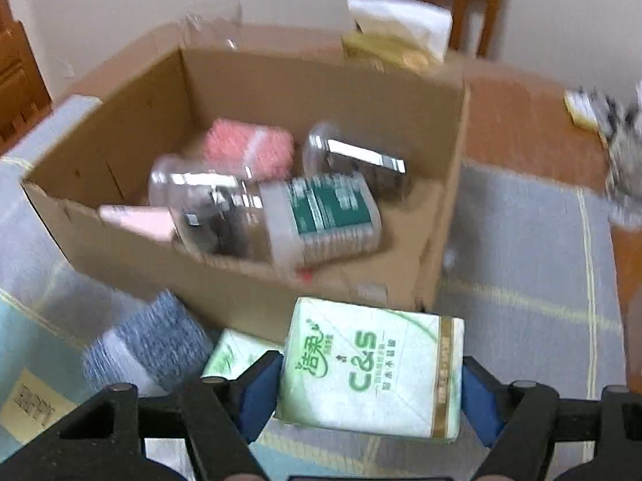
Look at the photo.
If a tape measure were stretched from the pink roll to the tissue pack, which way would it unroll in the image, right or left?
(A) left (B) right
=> B
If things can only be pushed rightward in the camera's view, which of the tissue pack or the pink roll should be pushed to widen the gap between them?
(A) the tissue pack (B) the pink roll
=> A
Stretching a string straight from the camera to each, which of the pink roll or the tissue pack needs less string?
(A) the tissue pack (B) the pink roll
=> A
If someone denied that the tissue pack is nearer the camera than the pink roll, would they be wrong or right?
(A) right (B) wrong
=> B
